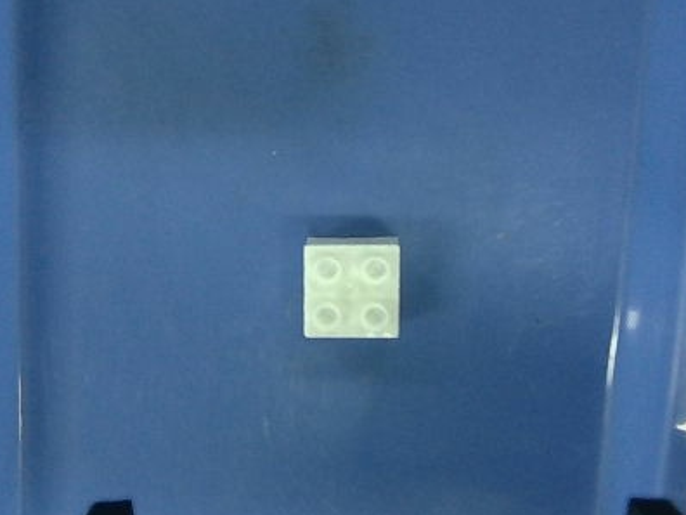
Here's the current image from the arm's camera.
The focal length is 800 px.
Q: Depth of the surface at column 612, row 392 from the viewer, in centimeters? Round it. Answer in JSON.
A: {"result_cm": 31}
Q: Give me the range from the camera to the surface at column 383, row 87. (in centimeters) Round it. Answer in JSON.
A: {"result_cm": 30}
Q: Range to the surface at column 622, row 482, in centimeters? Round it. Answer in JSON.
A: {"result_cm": 30}
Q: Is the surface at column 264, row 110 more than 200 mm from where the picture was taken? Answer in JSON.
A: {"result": true}
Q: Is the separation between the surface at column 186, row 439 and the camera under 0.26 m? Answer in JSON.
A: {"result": false}
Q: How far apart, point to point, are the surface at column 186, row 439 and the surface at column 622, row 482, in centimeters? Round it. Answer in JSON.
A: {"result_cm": 17}
